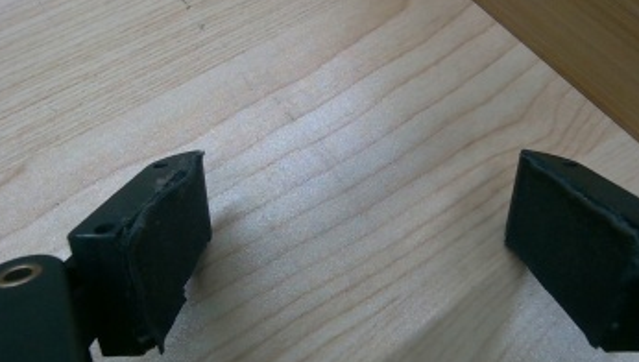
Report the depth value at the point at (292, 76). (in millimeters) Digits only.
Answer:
122
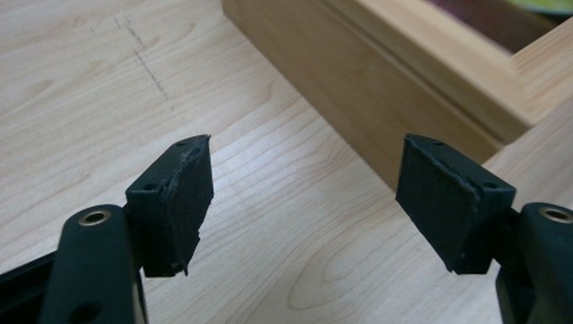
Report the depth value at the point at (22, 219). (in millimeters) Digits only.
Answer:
162
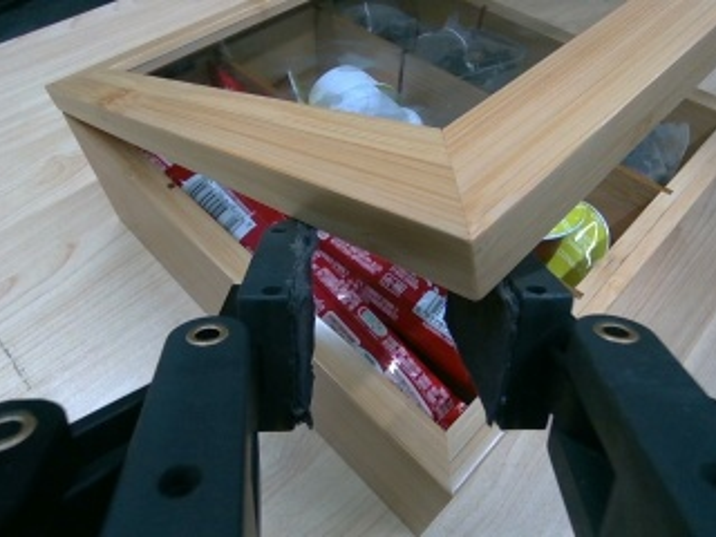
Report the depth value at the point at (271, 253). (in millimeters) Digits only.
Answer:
91
